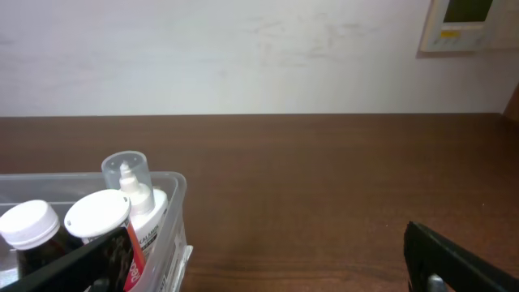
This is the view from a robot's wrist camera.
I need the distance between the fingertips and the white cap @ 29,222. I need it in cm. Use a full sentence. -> From the fingertips, the distance to the white cap @ 29,222 comes to 17.8 cm.
